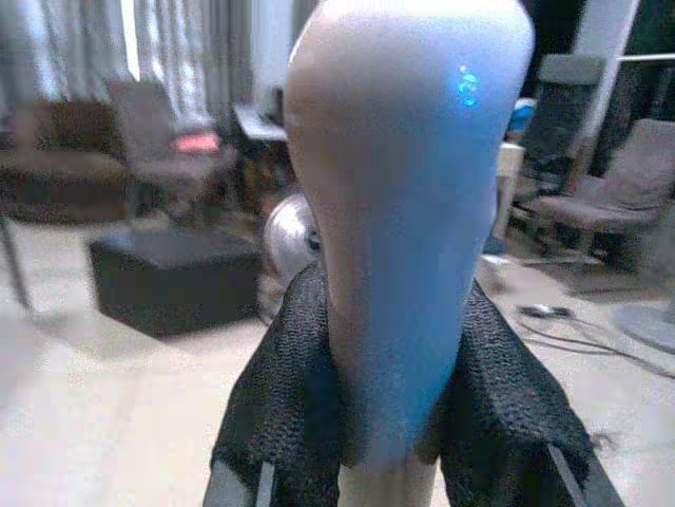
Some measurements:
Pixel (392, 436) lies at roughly 2.7 in from the camera.
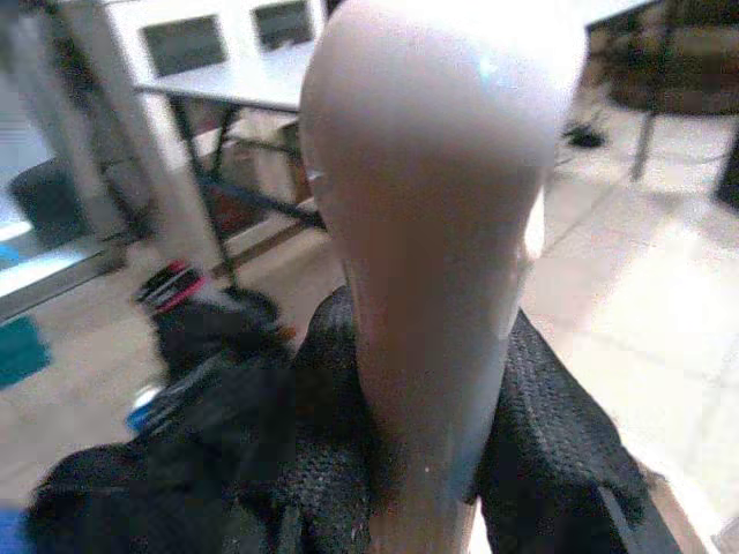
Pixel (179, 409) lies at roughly 32.5 in from the camera.
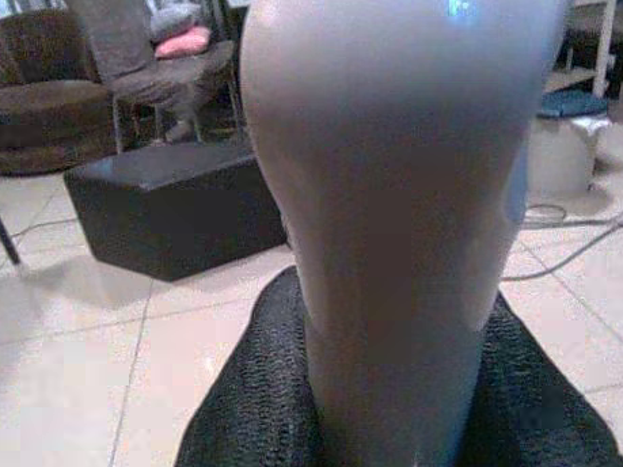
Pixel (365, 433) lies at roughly 2.3 in from the camera.
